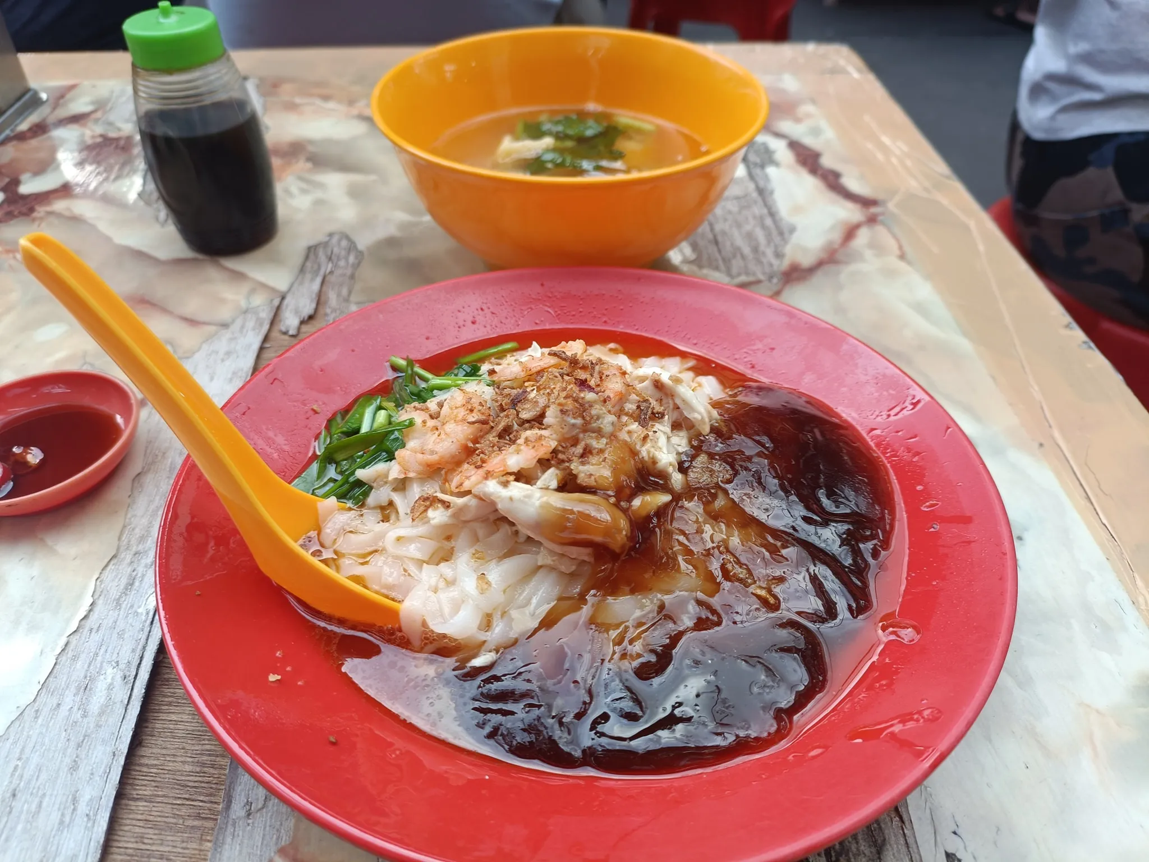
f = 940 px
The straight-line distance between the green leafy vegetable at column 379, row 426 and the yellow plastic spoon at column 206, row 440 is 62 millimetres.
Measured along its longest side, the yellow plastic spoon is about 130 millimetres.
